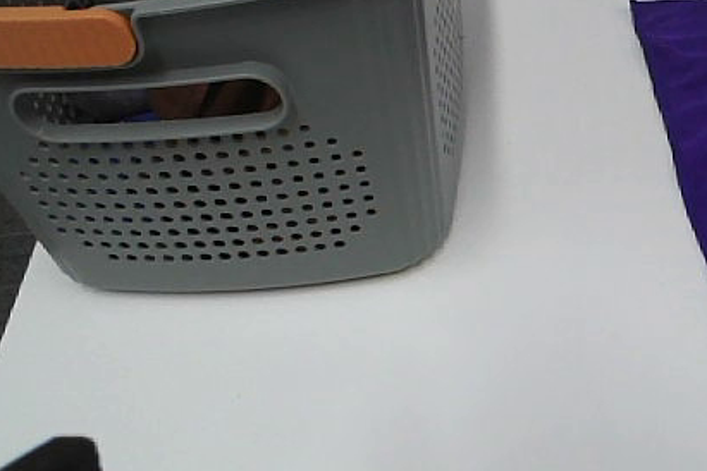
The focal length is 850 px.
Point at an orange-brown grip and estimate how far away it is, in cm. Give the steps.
Pixel: (11, 36)
Opposite edges: (18, 7), (18, 69)
Size in the image = 69 - 7 = 62 px
True size ≈ 2.5 cm
Distance from the camera = focal length × true size / size in the image = 850 × 2.5 / 62 = 34.3 cm
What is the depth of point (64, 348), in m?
0.471
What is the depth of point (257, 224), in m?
0.432
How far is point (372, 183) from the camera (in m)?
0.418
